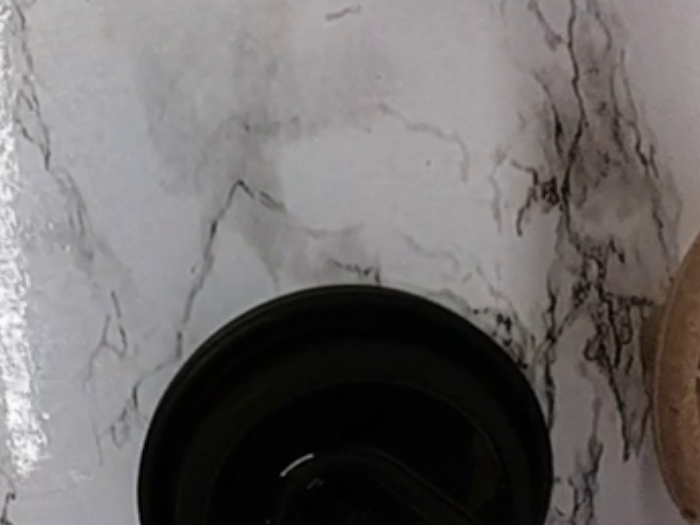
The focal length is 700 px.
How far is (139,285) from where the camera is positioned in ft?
0.453

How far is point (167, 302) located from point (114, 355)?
16 mm

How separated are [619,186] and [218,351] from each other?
0.311ft

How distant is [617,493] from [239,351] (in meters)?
0.099

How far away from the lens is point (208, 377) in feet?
0.420

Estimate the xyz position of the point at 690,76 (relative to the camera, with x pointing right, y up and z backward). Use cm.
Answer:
(8.2, 4.5, -15.2)

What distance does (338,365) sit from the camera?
12.5cm

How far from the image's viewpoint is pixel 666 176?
15.2 cm

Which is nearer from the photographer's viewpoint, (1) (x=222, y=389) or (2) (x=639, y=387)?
(1) (x=222, y=389)

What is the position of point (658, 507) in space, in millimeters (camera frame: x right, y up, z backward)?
(79, -61, -159)

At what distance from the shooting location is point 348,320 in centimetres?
13.2

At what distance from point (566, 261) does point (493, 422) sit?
0.043m

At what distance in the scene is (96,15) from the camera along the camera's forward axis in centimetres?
13.3

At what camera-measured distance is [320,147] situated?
141 mm

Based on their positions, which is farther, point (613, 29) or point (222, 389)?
point (613, 29)

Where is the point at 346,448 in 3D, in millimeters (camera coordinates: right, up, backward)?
(0, -34, -126)

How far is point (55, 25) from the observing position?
0.432 ft

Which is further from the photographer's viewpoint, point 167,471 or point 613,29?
point 613,29

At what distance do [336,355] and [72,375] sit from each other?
5.7 cm

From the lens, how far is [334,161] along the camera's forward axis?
14.2 cm

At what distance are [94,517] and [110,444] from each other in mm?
18
